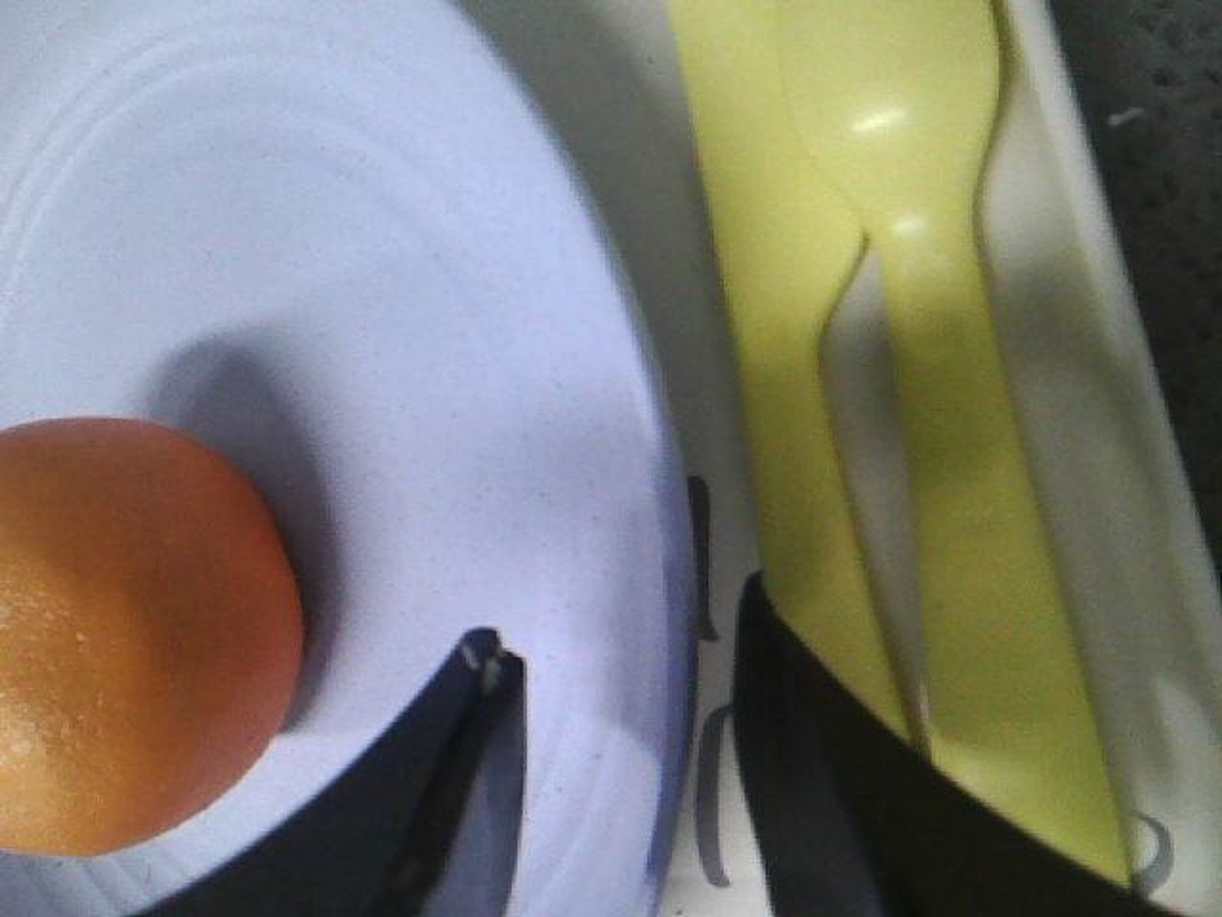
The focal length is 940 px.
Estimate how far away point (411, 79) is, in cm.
15.0
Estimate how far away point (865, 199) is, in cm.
12.5
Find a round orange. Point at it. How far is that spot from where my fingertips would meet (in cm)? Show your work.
Where the fingertips would meet: at (629, 694), depth ≈ 11.7 cm
Round orange: at (149, 602), depth ≈ 13.9 cm
Ahead = object depth - fingertip depth = 13.9 - 11.7 = 2.2 cm
Right of the fingertips ≈ -7.0 cm
Down from the fingertips ≈ -0.7 cm
Distance = √(ahead² + right² + down²) = √(2.2² + (-7.0)² + (-0.7)²) = 7.4 cm
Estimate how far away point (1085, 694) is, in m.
0.120
